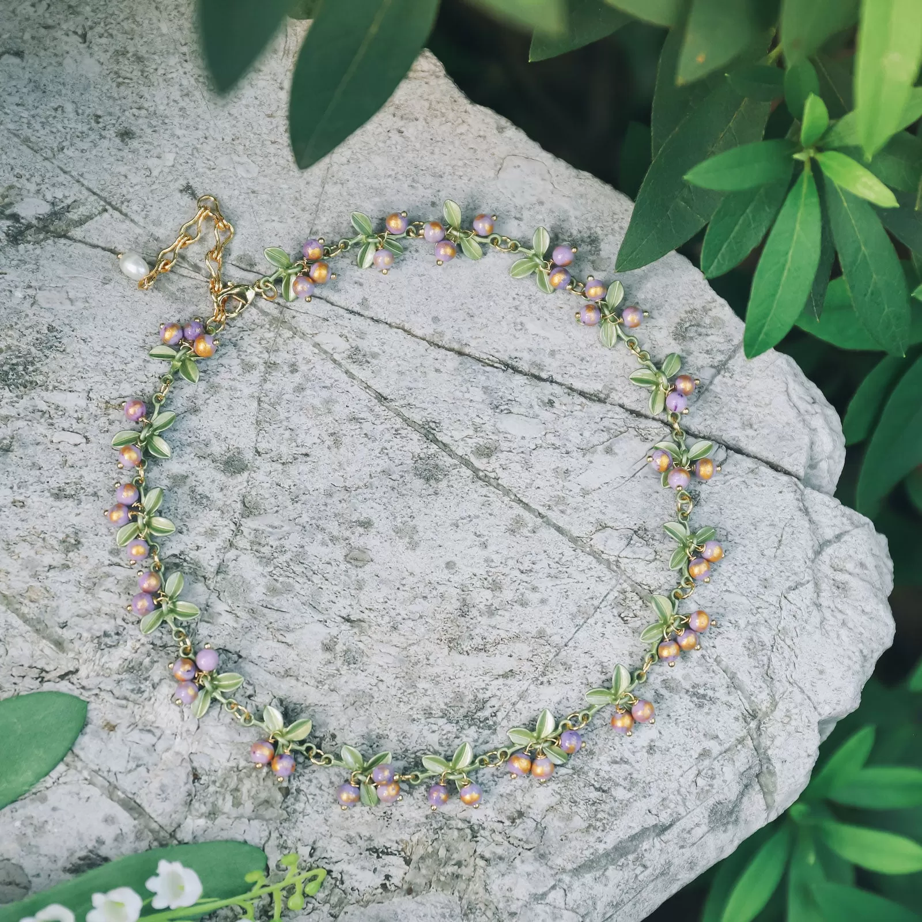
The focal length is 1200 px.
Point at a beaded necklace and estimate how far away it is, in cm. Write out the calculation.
Position in the image: (304, 283)
Edge pixels: (120, 260), (650, 721)
Size in pixels = √((650 − 120)² + (721 − 260)²) = 702 px
True size ≈ 16.5 cm
Depth = focal length × true size / size in pixels = 1200 × 16.5 / 702 = 28.2 cm
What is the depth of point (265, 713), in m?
0.270
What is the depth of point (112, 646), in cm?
27.4
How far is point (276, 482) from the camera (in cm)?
28.5
